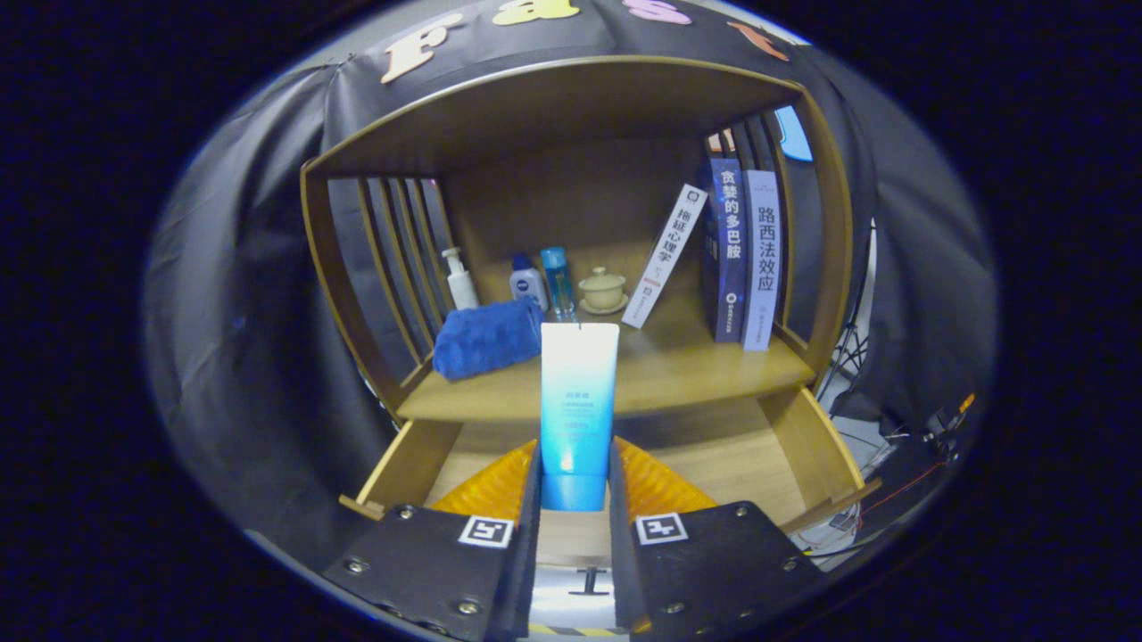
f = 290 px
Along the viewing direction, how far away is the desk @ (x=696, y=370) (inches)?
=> Depth: 13.0 in.
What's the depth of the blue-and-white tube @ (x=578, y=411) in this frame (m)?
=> Around 0.129 m.
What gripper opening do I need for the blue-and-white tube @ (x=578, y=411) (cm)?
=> About 3.4 cm across.
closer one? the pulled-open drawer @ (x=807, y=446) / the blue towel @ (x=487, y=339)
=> The pulled-open drawer is closer to the camera.
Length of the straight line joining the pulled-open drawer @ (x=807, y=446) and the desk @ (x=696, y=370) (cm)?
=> Approximately 18.8 cm.
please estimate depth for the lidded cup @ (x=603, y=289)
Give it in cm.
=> Close to 48.0 cm.
